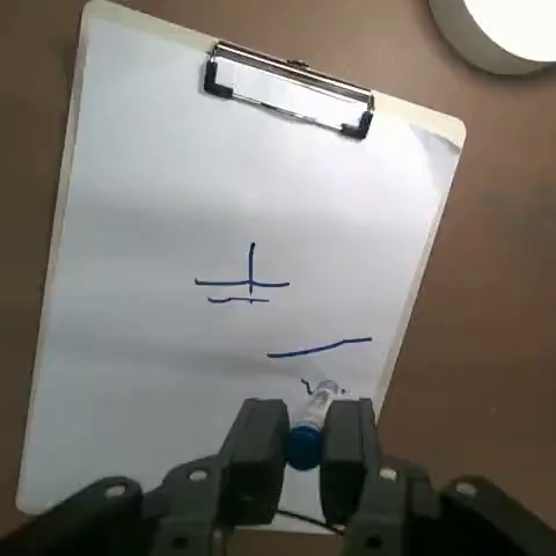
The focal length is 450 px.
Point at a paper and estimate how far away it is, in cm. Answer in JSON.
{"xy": [172, 185], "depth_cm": 25.4}
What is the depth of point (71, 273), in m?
0.257
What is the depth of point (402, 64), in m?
0.264
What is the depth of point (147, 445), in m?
0.292
